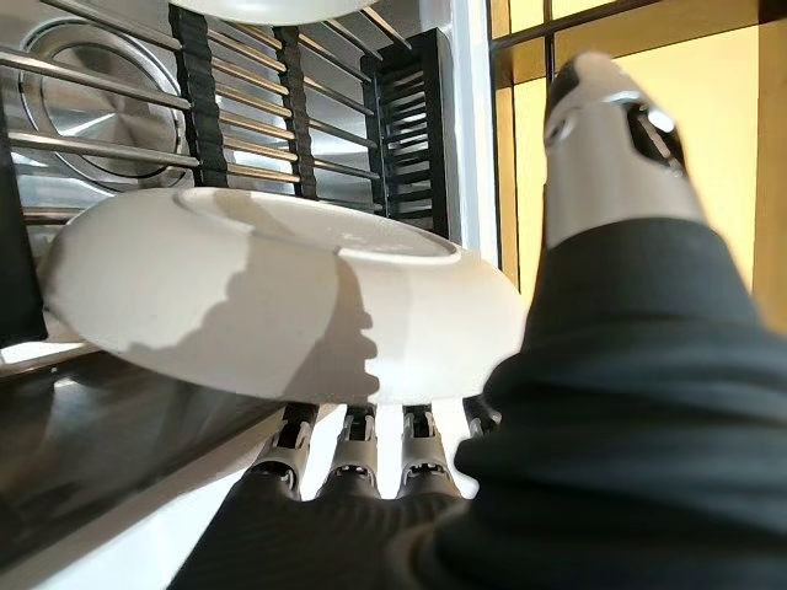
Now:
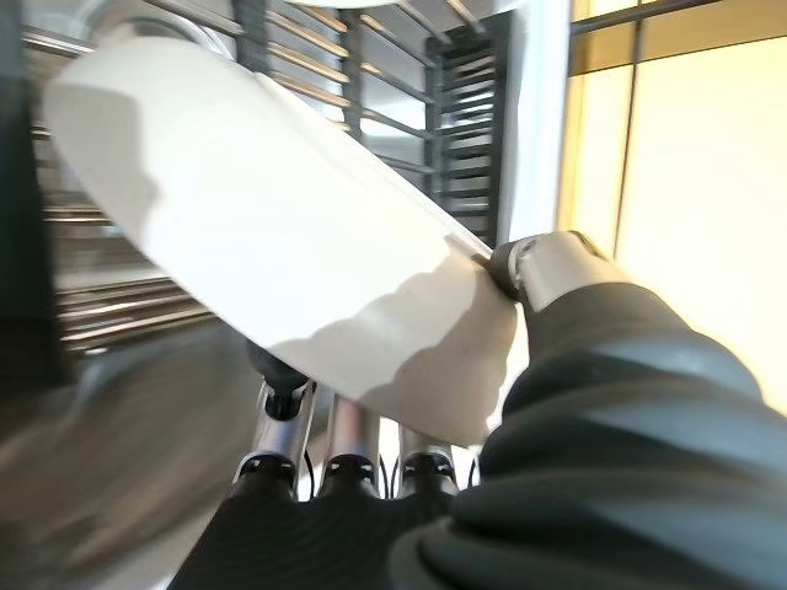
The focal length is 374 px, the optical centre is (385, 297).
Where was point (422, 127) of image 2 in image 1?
[364, 136]
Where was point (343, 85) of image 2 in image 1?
[284, 96]
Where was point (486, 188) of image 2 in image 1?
[428, 190]
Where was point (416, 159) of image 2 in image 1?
[362, 165]
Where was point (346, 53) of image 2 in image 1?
[284, 68]
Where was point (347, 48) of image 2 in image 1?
[285, 63]
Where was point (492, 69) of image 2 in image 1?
[423, 82]
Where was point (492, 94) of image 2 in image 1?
[425, 104]
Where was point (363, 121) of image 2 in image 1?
[307, 130]
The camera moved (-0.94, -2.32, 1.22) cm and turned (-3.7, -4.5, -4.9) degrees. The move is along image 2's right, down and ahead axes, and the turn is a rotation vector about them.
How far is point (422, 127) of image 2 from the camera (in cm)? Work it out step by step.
Same point in image 1: (364, 136)
Lens distortion: small
With the camera's turn undone = (364, 136) rotated by (3.7, 4.5, 4.9) degrees = (408, 107)
Parallax in y = 107 - 127 = -20 px
Pixels from centre = 107 - 297 = -190 px
Depth = (focal length * move down - pixels from centre * move ahead) / parallax = (374 * (-2.32) - (-190) * 1.22) / (-20) = (-867.68 - (-231.8)) / (-20) = -635.88 / (-20) = 31.8 cm
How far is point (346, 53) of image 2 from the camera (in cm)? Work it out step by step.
Same point in image 1: (284, 68)
Lens distortion: small
With the camera's turn undone = (284, 68) rotated by (3.7, 4.5, 4.9) degrees = (333, 31)
Parallax in y = 31 - 53 = -22 px
Pixels from centre = 31 - 297 = -266 px
Depth = (focal length * move down - pixels from centre * move ahead) / parallax = (374 * (-2.32) - (-266) * 1.22) / (-22) = (-867.68 - (-324.52)) / (-22) = -543.16 / (-22) = 24.7 cm
